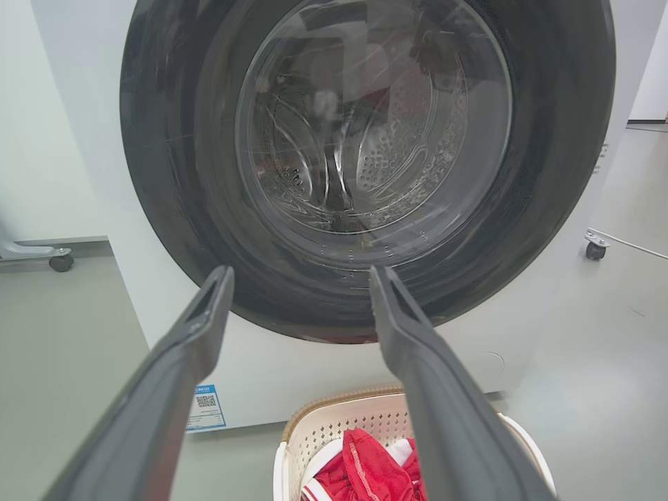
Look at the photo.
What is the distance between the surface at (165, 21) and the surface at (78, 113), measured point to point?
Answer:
around 12.3 cm
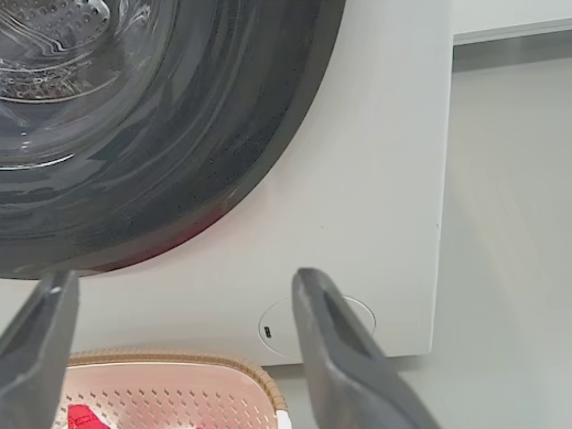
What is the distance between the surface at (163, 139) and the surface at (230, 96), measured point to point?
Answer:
around 5.9 cm
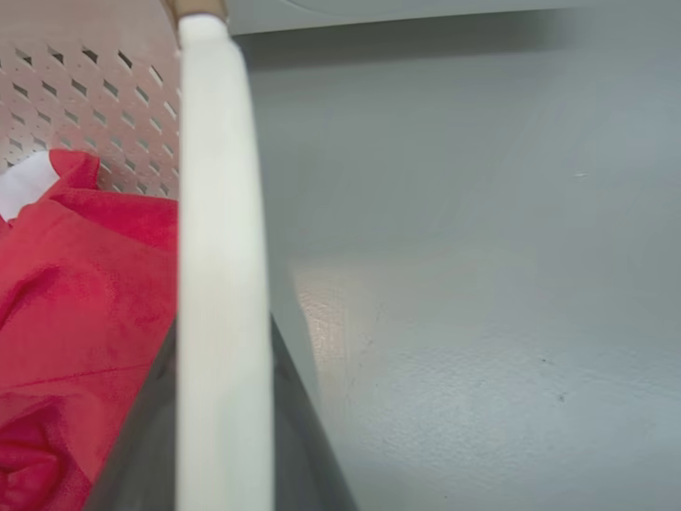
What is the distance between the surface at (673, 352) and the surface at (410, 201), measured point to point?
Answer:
around 12.0 cm
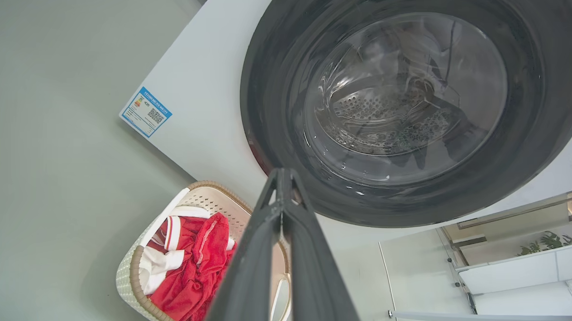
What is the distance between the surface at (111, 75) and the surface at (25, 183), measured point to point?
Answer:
around 29.9 cm
